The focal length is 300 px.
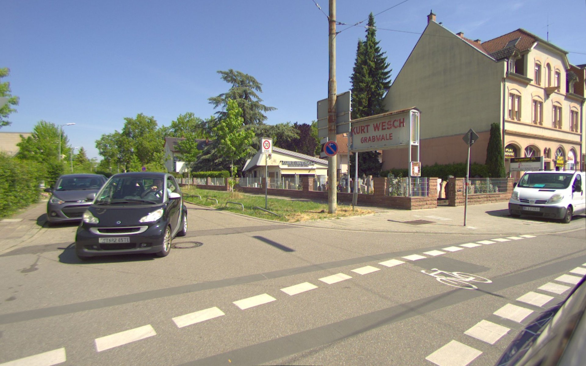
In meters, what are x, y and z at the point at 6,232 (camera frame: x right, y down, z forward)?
(-7.21, 1.31, 7.73)

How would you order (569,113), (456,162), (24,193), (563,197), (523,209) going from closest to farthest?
(563,197), (523,209), (24,193), (456,162), (569,113)

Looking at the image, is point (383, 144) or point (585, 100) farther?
point (585, 100)

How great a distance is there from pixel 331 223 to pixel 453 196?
909cm

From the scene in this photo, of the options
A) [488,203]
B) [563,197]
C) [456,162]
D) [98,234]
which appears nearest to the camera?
[98,234]

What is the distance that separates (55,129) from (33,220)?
6604 cm

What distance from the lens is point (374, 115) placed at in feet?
51.9

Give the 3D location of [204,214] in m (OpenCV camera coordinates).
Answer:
(-3.21, 1.29, 11.54)

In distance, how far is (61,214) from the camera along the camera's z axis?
8.57 metres

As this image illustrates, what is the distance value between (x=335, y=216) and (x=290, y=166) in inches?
708

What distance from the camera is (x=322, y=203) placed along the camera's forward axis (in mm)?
14975

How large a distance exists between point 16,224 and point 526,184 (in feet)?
59.4

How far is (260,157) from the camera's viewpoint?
1112 inches

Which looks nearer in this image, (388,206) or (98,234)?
(98,234)

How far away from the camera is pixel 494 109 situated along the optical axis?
24.2 meters

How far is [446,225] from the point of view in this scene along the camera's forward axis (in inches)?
364

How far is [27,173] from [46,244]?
9.14 meters

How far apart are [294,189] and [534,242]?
1502 centimetres

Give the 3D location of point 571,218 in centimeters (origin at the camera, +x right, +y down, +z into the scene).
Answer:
(1050, 141, 1126)

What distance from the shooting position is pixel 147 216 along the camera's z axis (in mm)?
5474

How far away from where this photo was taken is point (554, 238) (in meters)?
7.72

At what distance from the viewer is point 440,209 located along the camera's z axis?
13550 millimetres

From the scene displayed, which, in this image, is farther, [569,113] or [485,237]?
[569,113]
